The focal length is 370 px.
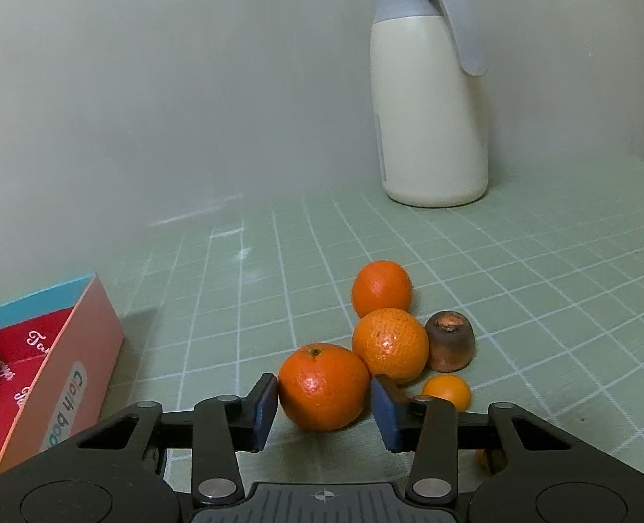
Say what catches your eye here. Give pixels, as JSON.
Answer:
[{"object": "red box", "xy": [7, 387]}]

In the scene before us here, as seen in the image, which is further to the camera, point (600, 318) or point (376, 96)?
point (376, 96)

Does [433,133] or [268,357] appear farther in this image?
[433,133]

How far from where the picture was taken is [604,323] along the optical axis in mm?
176

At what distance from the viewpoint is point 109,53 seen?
1.190 ft

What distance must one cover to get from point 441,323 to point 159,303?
236mm

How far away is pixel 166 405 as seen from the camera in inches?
7.28

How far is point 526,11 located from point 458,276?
0.473m

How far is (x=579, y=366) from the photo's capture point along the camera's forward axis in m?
0.154

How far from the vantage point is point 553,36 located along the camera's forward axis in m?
0.415

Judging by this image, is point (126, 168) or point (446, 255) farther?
point (126, 168)

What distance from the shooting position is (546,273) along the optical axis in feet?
0.775

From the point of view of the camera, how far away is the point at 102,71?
14.60 inches

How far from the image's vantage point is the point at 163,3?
1.147 feet

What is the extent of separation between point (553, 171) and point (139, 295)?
0.553 meters

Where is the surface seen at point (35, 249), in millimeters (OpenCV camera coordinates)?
(-450, -30, 448)

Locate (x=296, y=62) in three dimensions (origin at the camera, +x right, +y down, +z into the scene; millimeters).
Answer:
(-32, -250, 410)

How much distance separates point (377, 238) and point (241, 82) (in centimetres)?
26.5
